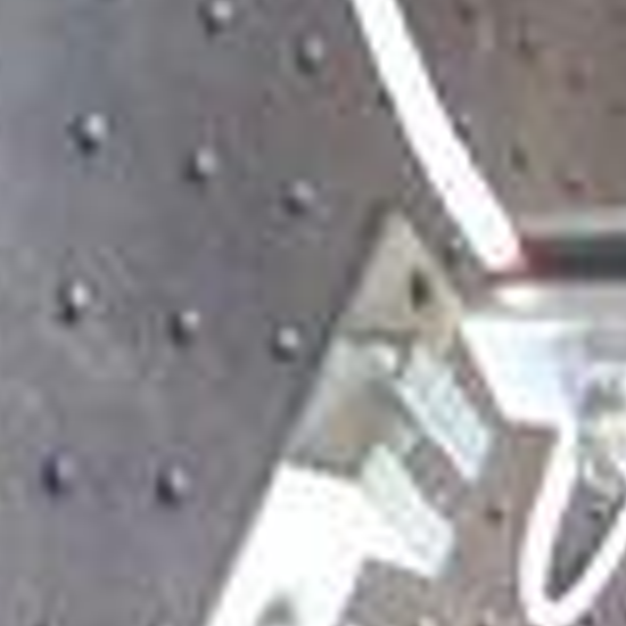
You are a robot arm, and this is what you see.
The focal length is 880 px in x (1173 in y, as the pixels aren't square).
Compute the depth of pixel (70, 308) in camera coordinates. Tell me briefly.
About 166 mm from the camera.
Pixel (45, 4) — depth? Answer in a sentence.
The camera is 160 mm from pixel (45, 4).
What's the 3D distance the bracket at (383, 465) to pixel (308, 333)? Tell me briefly.
Approximately 32 mm.
which one is more distant pixel (366, 201) or the bracket at (383, 465)
Answer in a sentence.
My answer is pixel (366, 201).
Less than 300 mm between the lens and pixel (4, 523)? Reply YES or NO.
YES.
If I'm looking through this camera, how far away is pixel (308, 333)? Answer in a sentence.
It's 196 mm away.
Is the separation between pixel (4, 127) and the camera under 300 mm? Reply YES or NO.
YES.
Taking depth into account, what's the distance between pixel (111, 300) and pixel (45, 4)? Answer in a sentence.
That's roughly 45 mm.
